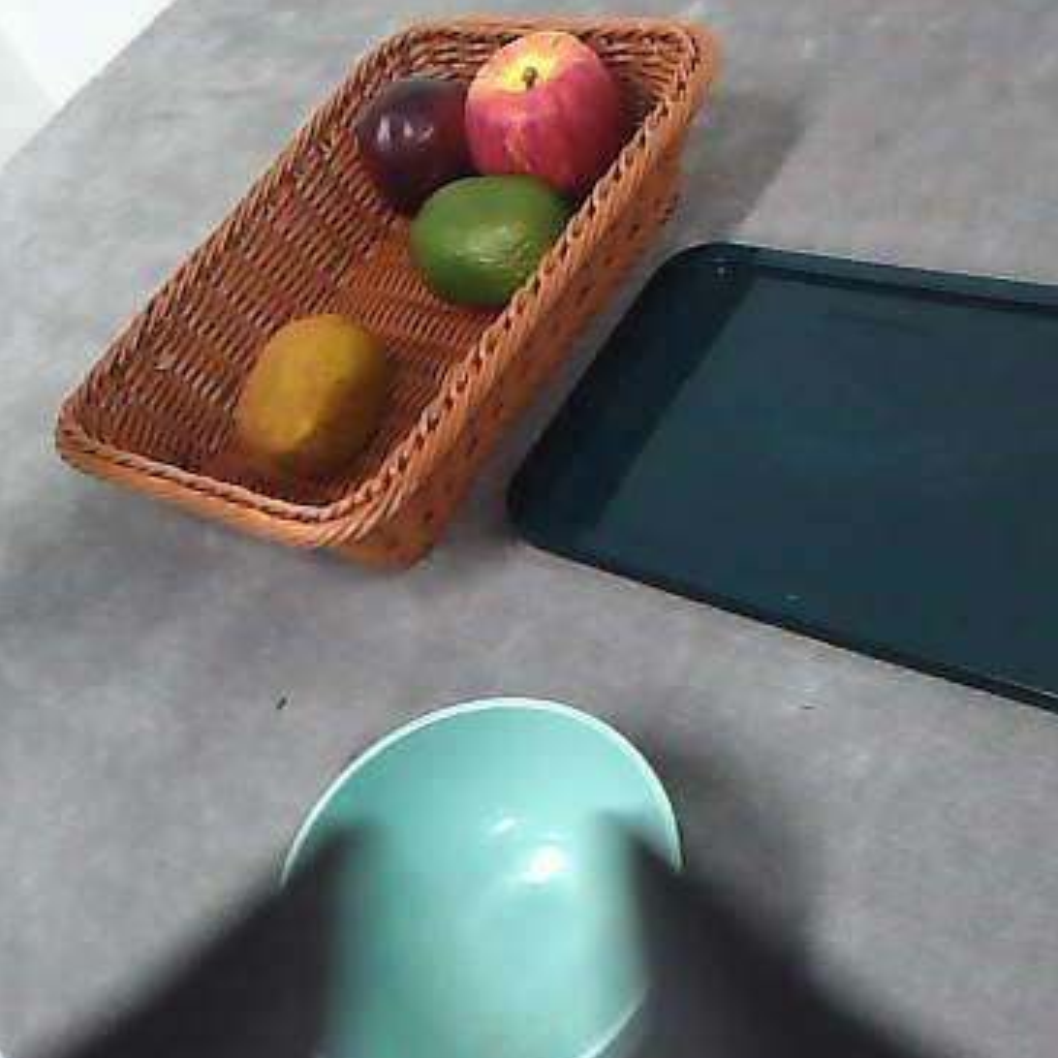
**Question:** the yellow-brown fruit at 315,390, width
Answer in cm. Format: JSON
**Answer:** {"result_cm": 5.6}

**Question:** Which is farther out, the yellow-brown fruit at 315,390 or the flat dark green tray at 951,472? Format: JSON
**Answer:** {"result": "yellow-brown fruit"}

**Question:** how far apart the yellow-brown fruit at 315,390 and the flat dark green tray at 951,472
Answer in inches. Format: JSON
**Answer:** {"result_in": 9.7}

